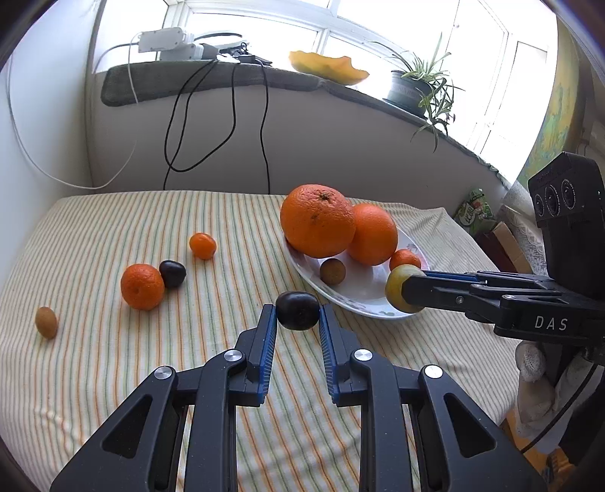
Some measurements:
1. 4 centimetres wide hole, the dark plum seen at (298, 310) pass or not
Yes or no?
yes
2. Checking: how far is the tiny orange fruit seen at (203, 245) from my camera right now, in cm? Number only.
21.3
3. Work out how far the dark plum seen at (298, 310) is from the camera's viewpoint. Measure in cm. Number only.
11.5
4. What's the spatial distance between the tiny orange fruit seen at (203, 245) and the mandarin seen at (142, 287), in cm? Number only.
7.7
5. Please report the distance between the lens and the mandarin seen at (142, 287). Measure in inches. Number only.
5.9
